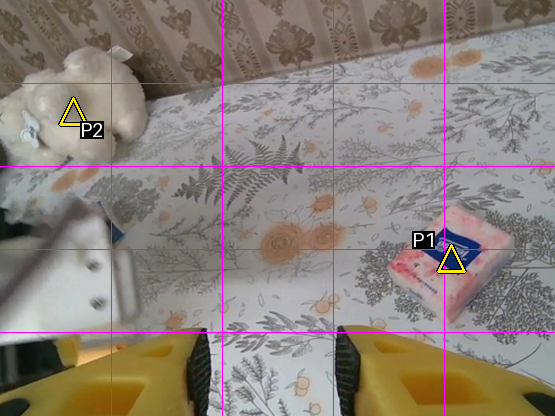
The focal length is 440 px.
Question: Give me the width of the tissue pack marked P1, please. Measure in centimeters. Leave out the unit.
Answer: 5.5

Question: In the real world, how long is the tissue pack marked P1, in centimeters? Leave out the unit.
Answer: 7.8

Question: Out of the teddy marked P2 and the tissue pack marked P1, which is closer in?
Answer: tissue pack

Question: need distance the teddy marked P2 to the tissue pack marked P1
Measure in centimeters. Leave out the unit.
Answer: 45.9

